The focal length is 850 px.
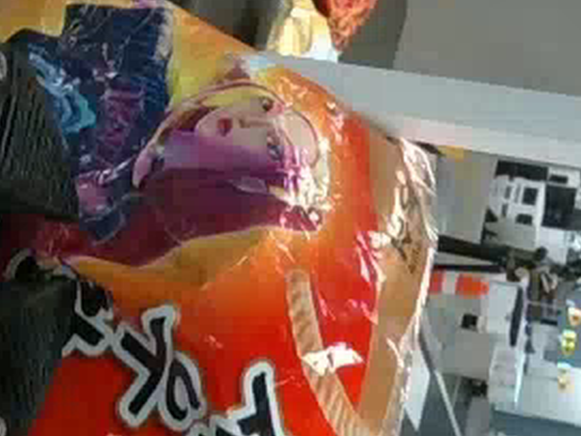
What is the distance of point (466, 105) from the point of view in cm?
24.1

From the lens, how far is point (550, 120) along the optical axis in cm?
23.3

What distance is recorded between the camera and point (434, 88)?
0.245 m

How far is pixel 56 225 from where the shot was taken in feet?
0.523
